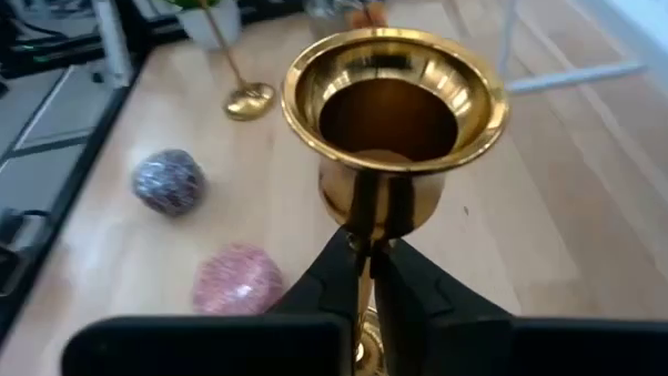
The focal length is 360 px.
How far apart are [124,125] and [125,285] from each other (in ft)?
0.816

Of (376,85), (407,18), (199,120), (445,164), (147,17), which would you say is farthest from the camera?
(147,17)

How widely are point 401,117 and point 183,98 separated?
46.4 cm

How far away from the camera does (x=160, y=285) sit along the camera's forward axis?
1.027ft

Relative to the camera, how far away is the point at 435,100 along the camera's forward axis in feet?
0.297

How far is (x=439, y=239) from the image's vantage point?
28.6 cm

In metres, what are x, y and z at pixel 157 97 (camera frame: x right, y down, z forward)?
(-0.250, -0.128, 0.505)

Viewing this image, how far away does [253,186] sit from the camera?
14.27 inches

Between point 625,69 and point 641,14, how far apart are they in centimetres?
23.9

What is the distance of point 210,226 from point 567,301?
11.60 inches

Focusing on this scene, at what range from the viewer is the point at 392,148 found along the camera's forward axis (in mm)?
99

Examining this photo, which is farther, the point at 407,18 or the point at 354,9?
the point at 407,18

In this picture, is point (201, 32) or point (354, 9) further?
point (201, 32)

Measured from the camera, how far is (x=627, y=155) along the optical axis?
0.973 ft

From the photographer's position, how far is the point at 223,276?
0.260m

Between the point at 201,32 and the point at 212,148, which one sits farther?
the point at 201,32

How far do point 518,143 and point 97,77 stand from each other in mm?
626

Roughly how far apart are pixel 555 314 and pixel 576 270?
3.8 centimetres

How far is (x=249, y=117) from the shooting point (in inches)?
16.84

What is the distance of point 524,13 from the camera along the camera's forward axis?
446 millimetres

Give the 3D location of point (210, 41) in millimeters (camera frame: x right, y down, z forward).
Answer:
(-186, -220, 537)

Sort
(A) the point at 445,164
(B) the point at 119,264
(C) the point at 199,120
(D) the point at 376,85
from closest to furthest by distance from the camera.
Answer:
(A) the point at 445,164 < (D) the point at 376,85 < (B) the point at 119,264 < (C) the point at 199,120

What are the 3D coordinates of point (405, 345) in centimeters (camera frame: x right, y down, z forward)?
(1.4, 3.1, 7.2)
